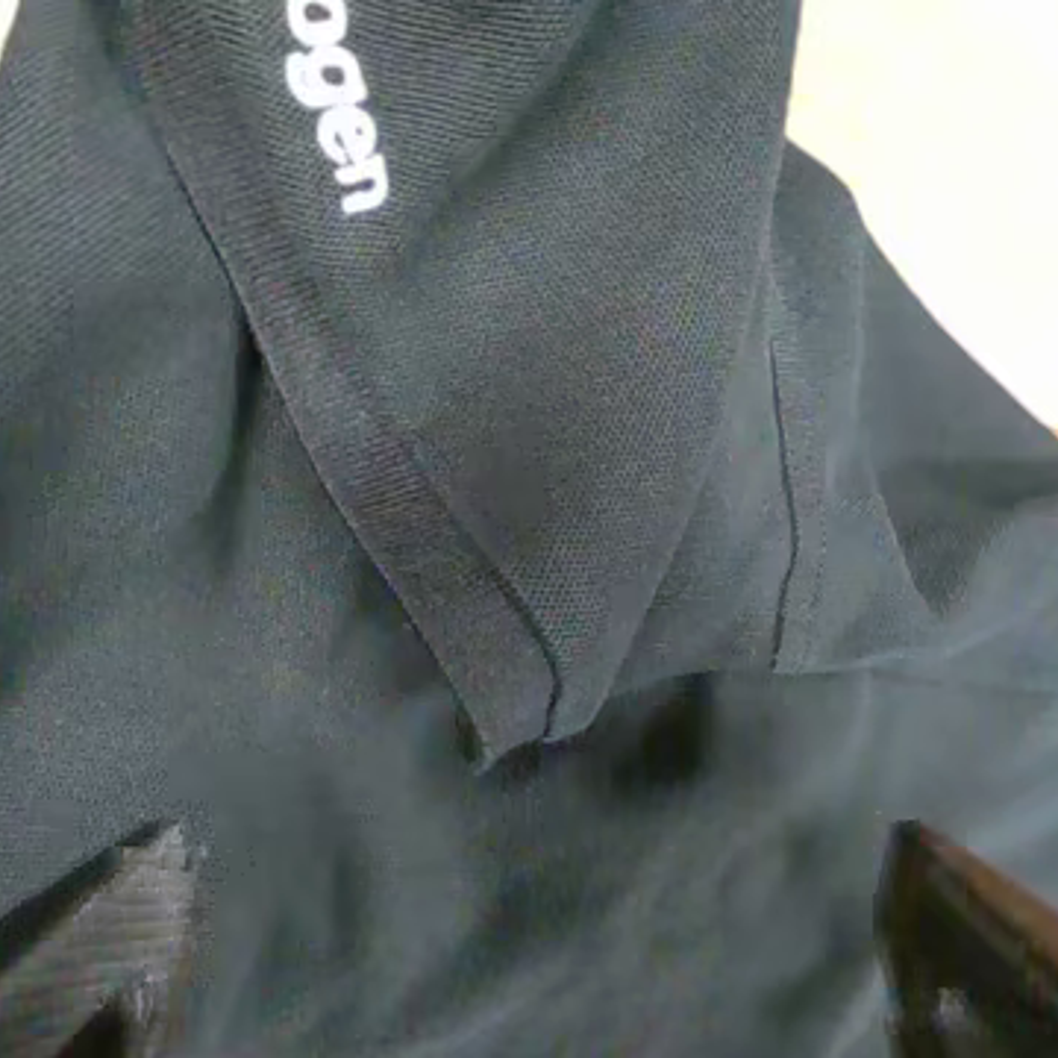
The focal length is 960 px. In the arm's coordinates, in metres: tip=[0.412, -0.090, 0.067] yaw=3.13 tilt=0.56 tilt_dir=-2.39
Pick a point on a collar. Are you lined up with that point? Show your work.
Collar: pixel (456, 442)
Where the gripper would land: (352, 687)
Error right in the picture ≈ 0.012 m
Error up in the picture ≈ 0.043 m
Picture right, in the arm's axes = (cos(yaw), sin(yaw)) = (cos(3.13), sin(3.13)) = (-1.000, 0.012)
Picture up, in the arm's axes = (-sin(yaw), cos(yaw)) = (-0.012, -1.000)
Move = error right · picture right + error up · picture up = 0.012 · (-1.000, 0.012) + 0.043 · (-0.012, -1.000) = (-0.013, -0.043) m
New position = tip + move = (0.412, -0.090) + (-0.013, -0.043) = (0.399, -0.133) m
Length of the move = √((-0.013)² + (-0.043)²) = 0.045 m
Lined up (within 0.02 m)? 0.045 ≥ 0.02, so no
